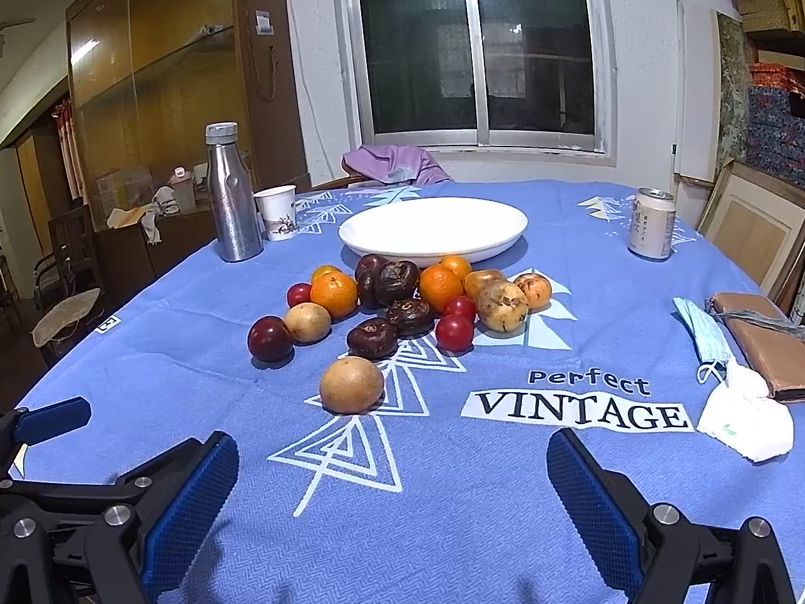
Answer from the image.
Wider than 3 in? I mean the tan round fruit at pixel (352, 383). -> nope
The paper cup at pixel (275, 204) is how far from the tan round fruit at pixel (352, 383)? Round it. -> Around 17 in, point to point.
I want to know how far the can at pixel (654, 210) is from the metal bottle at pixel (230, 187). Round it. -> It comes to 23 in.
